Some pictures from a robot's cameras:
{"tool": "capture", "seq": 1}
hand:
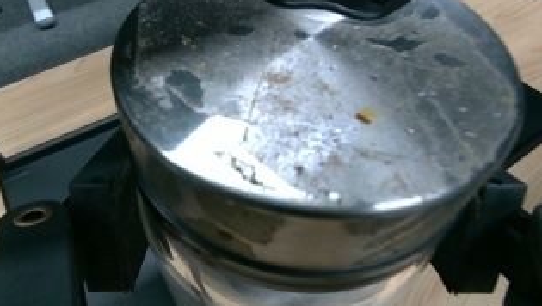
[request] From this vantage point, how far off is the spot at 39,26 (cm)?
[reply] 146.5 centimeters
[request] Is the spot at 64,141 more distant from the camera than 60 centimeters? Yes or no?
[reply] No
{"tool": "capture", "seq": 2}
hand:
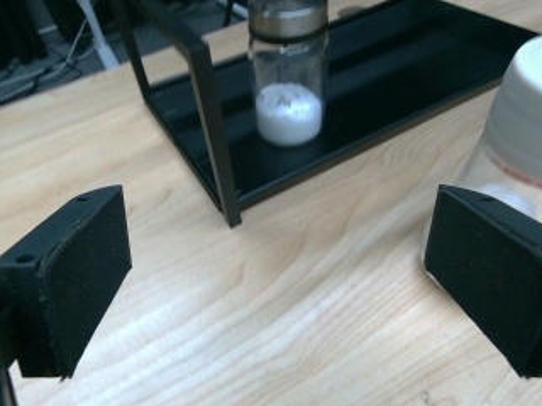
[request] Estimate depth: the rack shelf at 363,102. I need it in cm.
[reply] 31.7 centimeters
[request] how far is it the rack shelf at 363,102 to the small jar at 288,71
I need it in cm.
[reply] 9.2 centimeters
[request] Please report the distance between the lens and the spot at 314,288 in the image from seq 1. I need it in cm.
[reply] 6.2 centimeters
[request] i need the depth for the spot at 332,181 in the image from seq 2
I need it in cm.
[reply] 27.8 centimeters
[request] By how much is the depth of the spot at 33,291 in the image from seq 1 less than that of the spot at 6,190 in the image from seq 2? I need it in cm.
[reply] 23.6 centimeters
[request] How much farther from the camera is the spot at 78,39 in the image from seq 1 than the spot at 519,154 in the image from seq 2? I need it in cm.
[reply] 128.9 centimeters
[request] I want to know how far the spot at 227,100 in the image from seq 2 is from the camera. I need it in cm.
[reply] 33.2 centimeters
